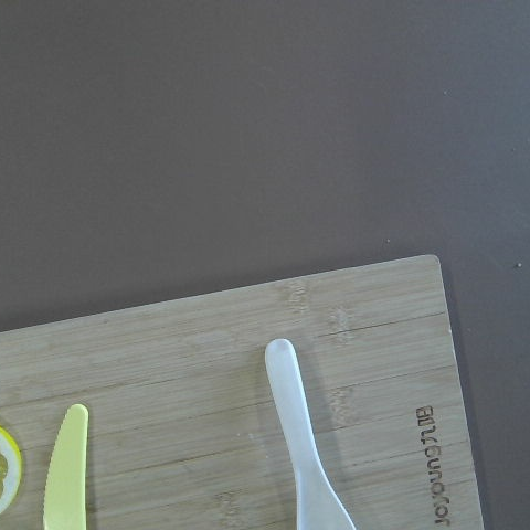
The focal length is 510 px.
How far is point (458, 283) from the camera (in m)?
0.310
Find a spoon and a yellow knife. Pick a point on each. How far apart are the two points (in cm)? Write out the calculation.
Spoon: pixel (321, 510), depth ~ 27.9 cm
Yellow knife: pixel (63, 505), depth ~ 27.0 cm
Difference across the image ~ 13.7 cm
Depth difference = 27.9 - 27.0 = 0.9 cm
Straight-line distance = sqrt(difference across the image**2 + depth difference**2) = sqrt(13.7**2 + 0.9**2) = 13.7 cm
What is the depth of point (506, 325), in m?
0.313
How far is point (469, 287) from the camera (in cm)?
31.1
